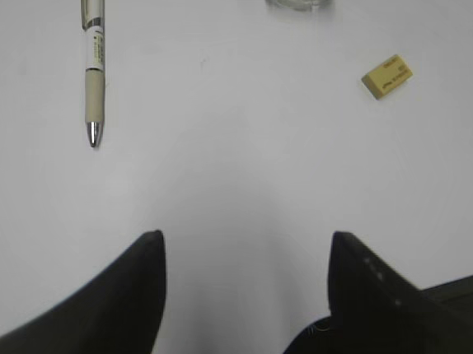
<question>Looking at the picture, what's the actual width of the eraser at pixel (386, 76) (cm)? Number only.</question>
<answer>2.2</answer>
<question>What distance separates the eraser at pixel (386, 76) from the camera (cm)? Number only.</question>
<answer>31.3</answer>
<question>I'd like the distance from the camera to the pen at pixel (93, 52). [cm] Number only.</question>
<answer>28.6</answer>
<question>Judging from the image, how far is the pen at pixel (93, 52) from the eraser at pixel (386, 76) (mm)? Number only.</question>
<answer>217</answer>
